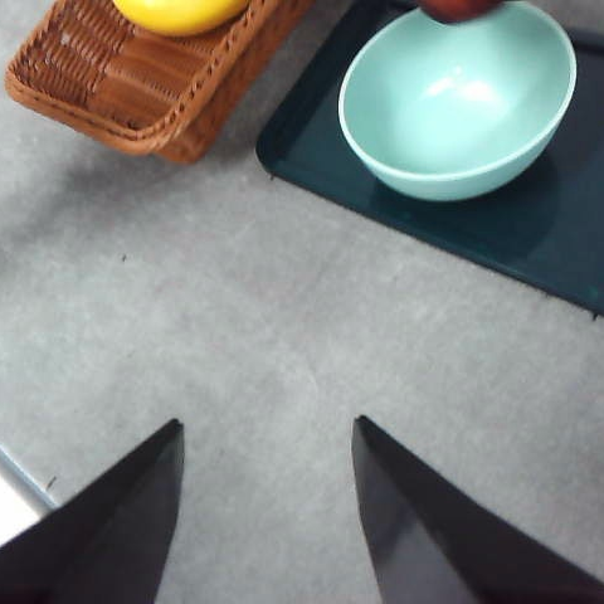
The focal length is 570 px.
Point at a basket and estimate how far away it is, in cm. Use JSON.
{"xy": [144, 88], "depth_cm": 46.5}
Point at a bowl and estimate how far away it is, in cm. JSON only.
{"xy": [456, 102], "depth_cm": 35.7}
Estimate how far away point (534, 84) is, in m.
0.318
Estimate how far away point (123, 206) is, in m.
0.435
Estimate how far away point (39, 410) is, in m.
0.386
